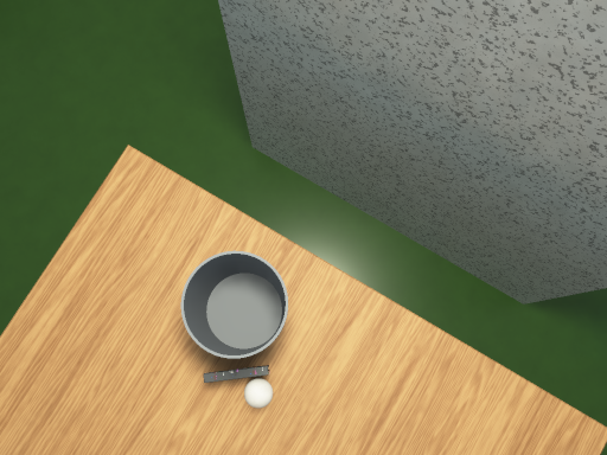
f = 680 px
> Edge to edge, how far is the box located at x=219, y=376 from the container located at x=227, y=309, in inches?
0.8 inches
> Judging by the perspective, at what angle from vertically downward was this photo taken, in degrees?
10 degrees
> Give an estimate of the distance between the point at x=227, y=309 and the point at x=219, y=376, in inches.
4.2 inches
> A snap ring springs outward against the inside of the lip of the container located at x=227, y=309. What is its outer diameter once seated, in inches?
5.2 inches
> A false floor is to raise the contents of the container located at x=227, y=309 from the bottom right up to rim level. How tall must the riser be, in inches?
6.2 inches
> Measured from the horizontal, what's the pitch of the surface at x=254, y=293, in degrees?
0 degrees
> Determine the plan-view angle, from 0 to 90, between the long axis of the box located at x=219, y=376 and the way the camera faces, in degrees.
81 degrees
